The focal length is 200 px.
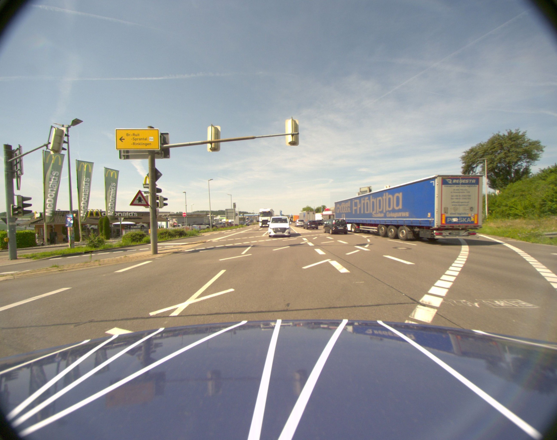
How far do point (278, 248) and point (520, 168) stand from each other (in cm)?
5048

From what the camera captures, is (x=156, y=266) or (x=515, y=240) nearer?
(x=156, y=266)

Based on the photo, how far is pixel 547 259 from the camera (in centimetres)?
788

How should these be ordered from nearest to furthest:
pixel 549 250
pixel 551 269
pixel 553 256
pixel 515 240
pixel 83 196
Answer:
pixel 551 269 < pixel 553 256 < pixel 549 250 < pixel 515 240 < pixel 83 196

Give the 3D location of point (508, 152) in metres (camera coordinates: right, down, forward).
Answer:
(39.26, -11.91, 33.49)

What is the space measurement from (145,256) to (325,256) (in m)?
9.24

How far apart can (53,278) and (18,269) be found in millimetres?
4237

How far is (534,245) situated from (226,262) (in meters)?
18.4

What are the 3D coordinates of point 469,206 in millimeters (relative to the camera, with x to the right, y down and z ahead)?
(9689, -803, 9980)

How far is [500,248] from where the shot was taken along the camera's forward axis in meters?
10.8

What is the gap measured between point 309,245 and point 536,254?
34.4 ft

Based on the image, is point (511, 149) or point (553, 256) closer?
point (553, 256)

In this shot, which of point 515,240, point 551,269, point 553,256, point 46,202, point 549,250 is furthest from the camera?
point 46,202

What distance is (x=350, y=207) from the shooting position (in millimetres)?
22721

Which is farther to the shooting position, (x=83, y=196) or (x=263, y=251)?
(x=83, y=196)

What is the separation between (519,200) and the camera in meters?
22.7

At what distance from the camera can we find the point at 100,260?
9975 millimetres

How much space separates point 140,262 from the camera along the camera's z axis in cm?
854

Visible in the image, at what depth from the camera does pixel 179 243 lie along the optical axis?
1586 cm

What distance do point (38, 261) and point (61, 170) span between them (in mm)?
13848

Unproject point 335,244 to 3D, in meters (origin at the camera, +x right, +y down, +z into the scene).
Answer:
(3.69, 1.45, 12.95)

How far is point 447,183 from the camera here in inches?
393

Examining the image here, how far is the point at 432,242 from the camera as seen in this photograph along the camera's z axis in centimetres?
1366
